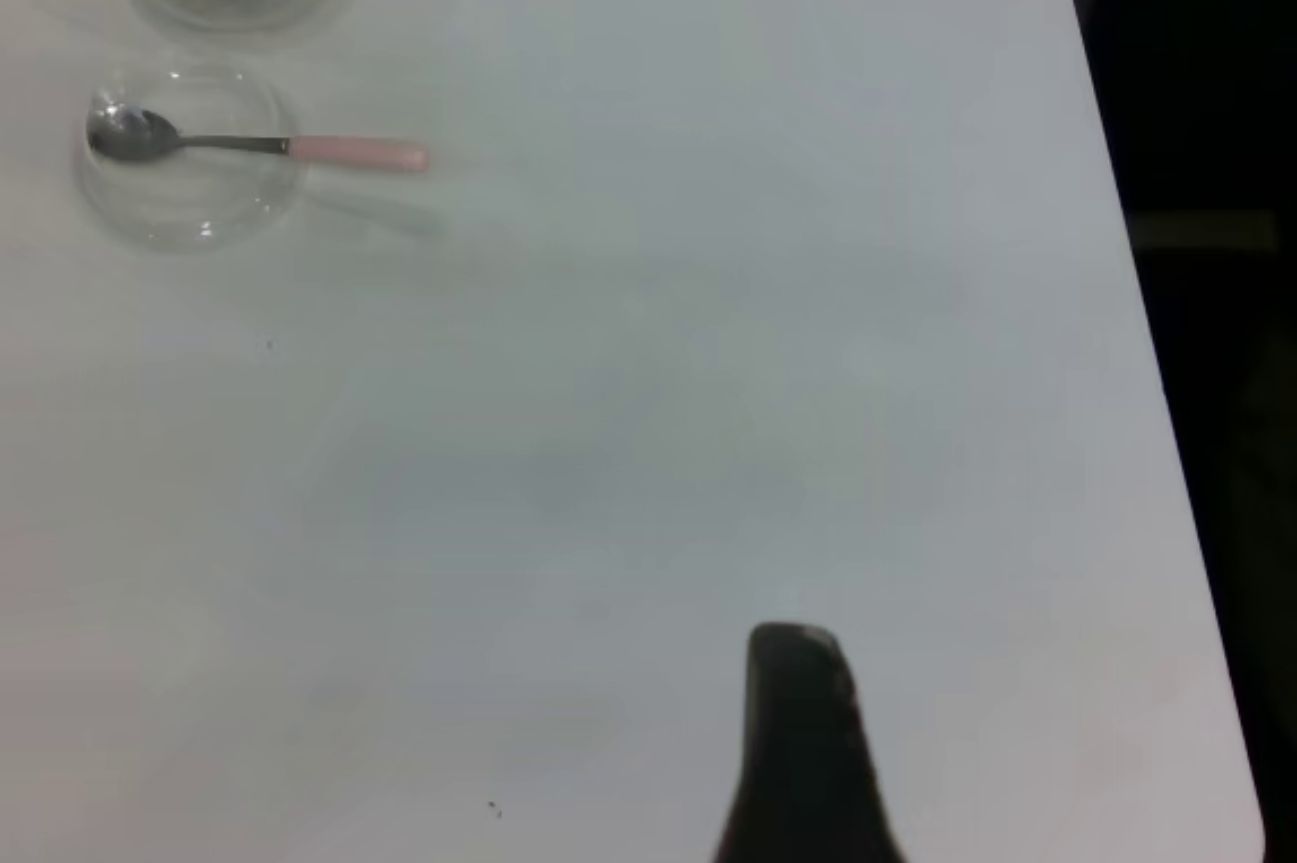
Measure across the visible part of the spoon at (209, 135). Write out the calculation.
Actual size ≈ 12.9 cm
Endpoints: (86, 131), (411, 143)
Apparent size = √((411 - 86)² + (143 - 131)²) = 325 px
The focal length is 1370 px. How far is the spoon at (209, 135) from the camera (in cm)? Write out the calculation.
Distance from the camera = focal length · actual size / apparent size = 1370 · 12.9 / 325 = 54.4 cm
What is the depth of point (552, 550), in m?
0.48
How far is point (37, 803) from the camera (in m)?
0.43
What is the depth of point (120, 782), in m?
0.43
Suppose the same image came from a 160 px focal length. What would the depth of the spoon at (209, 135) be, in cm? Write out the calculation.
Distance from the camera = focal length · actual size / apparent size = 160 · 12.9 / 325 = 6.4 cm
